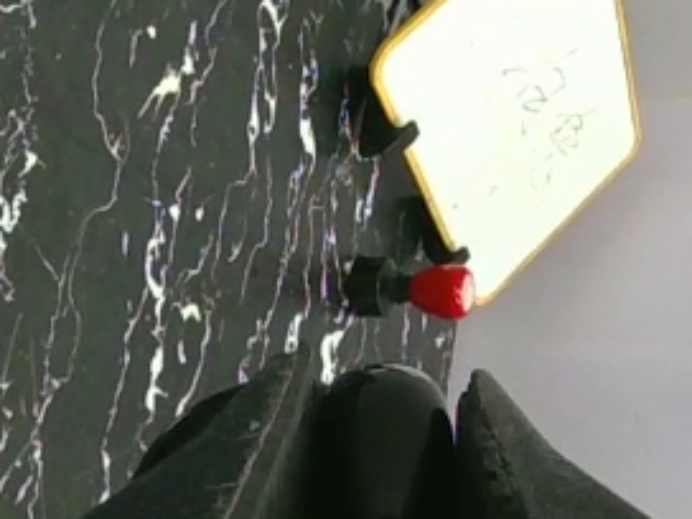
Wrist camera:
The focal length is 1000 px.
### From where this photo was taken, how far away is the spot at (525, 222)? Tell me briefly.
Maybe 80.2 centimeters.

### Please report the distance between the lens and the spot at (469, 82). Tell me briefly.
Close to 66.8 centimeters.

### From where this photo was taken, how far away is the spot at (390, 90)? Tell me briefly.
It's roughly 62.3 centimeters from the lens.

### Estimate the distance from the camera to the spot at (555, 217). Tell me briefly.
The spot at (555, 217) sits about 83.0 centimeters away.

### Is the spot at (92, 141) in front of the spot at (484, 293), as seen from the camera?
Yes.

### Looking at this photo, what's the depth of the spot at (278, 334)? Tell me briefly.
About 57.0 centimeters.

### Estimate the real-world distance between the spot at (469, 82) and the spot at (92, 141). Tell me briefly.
About 32.1 centimeters, straight-line.

